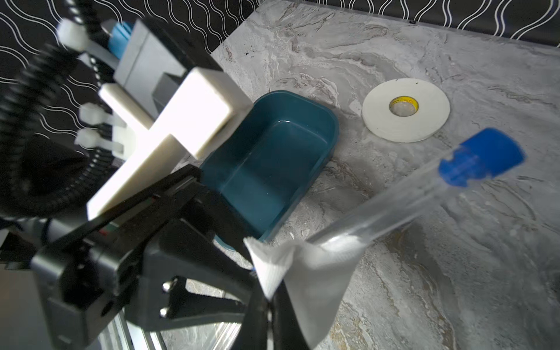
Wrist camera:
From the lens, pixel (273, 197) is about thirty-four centimetres away.
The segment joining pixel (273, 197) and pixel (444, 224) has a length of twenty-four centimetres.
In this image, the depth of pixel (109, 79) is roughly nine centimetres.
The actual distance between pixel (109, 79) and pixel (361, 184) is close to thirty-one centimetres.
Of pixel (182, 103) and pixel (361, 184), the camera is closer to pixel (182, 103).
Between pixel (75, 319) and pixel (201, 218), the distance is six centimetres.
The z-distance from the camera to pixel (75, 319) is eight centimetres.
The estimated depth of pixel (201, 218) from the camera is twelve centimetres.
